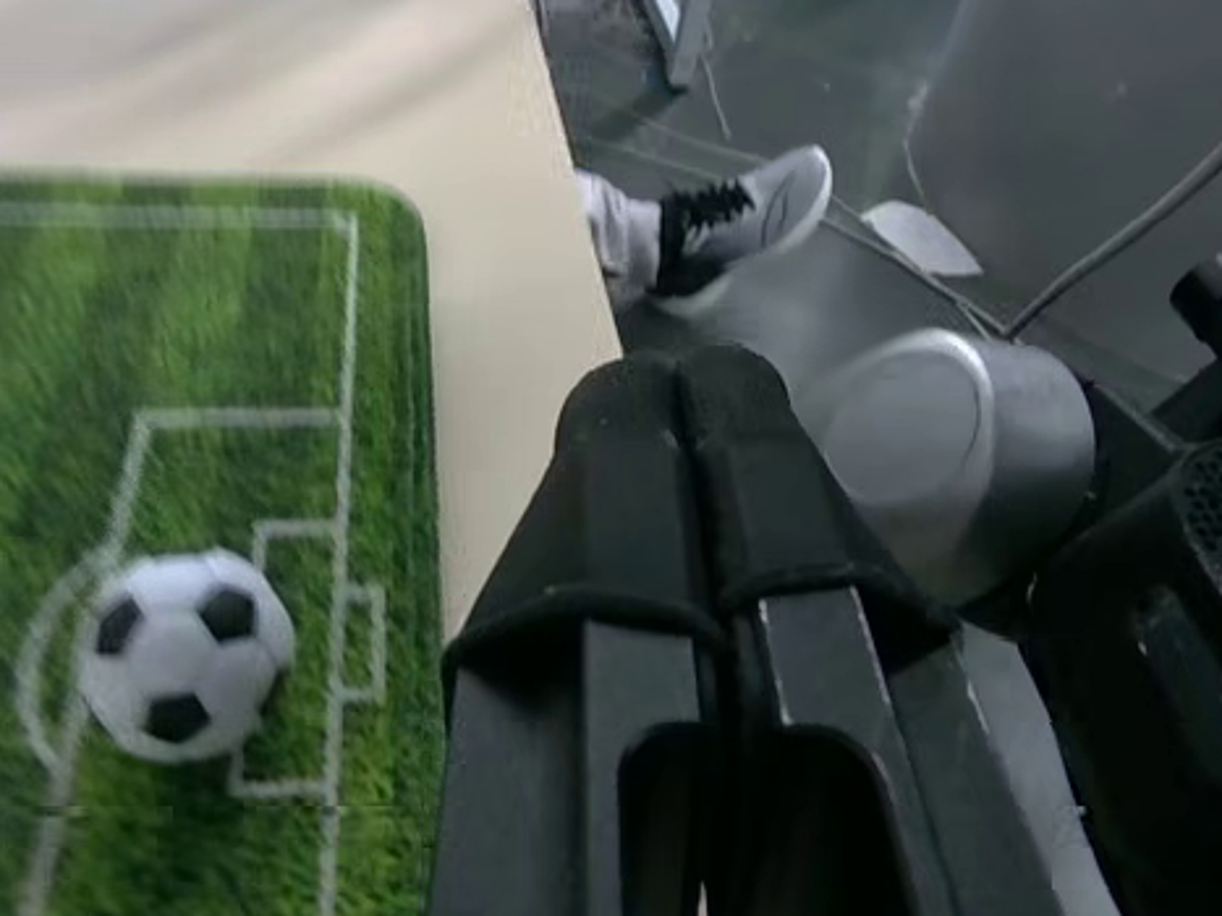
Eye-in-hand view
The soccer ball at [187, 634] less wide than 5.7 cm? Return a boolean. true
